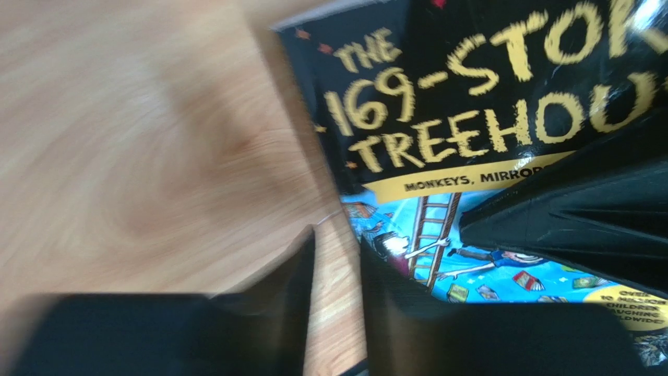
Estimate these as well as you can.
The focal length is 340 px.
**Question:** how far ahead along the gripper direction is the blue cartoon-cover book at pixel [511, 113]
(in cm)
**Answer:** 0.6 cm

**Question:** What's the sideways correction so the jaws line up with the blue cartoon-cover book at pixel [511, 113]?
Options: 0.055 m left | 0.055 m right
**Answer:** 0.055 m right

